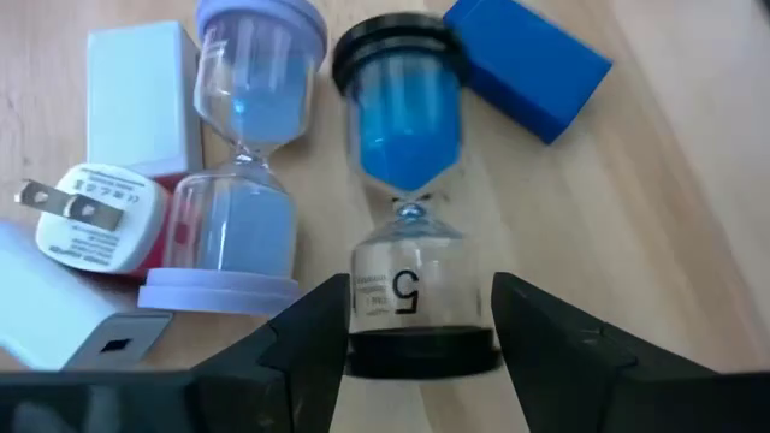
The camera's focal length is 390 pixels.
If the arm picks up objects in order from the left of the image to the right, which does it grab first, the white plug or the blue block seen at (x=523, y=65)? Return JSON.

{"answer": "the white plug"}

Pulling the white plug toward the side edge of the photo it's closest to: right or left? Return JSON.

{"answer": "left"}

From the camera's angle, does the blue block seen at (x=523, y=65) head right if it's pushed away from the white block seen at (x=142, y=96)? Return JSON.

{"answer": "yes"}

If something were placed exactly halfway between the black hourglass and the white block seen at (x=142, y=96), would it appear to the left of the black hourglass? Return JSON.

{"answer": "yes"}

